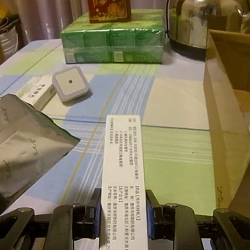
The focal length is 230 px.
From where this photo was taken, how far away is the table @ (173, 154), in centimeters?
32.6

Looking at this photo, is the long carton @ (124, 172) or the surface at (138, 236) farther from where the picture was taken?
long carton @ (124, 172)

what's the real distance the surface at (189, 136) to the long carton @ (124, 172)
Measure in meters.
0.252

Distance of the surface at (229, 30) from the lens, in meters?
0.522

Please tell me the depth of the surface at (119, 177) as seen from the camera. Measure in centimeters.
12.1

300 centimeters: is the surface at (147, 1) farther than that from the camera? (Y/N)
N

